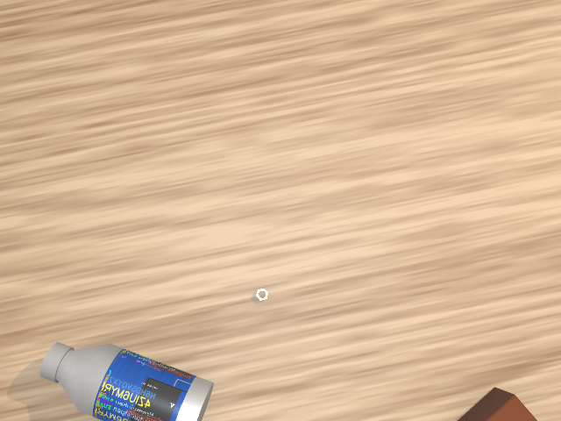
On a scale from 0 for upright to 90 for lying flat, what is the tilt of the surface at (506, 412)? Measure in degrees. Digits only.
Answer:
89
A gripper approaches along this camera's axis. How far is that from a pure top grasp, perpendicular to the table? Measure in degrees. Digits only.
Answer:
10
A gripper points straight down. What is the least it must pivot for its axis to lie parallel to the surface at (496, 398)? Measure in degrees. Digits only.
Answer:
0
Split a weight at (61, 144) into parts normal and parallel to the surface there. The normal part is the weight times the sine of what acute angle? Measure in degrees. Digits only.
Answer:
90
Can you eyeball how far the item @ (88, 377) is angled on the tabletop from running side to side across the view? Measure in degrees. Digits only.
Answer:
20
